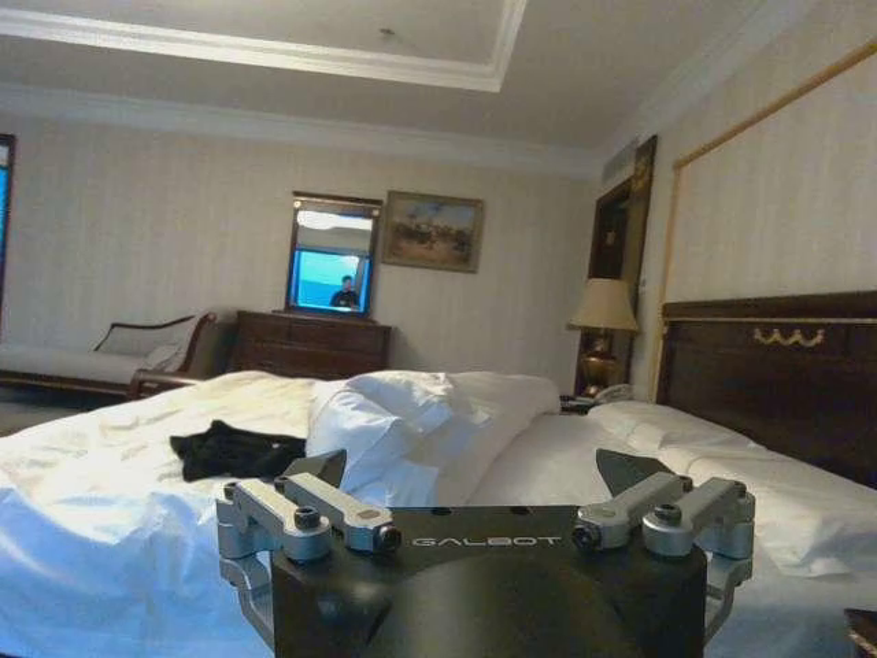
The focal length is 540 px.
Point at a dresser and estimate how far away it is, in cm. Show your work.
Location: (281, 343)
Endpoints: (236, 340), (387, 352)
Span in the image = √((387 - 236)² + (352 - 340)²) = 151 px
Actual span ≈ 111.2 cm
Distance from the camera = focal length × actual span / span in the image = 540 × 111.2 / 151 = 397.7 cm
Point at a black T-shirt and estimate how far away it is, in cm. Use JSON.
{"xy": [346, 298], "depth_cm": 441.7}
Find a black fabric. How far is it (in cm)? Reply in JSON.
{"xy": [224, 451], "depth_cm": 121.4}
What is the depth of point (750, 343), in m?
2.052
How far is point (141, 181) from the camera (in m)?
4.373
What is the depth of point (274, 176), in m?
4.400
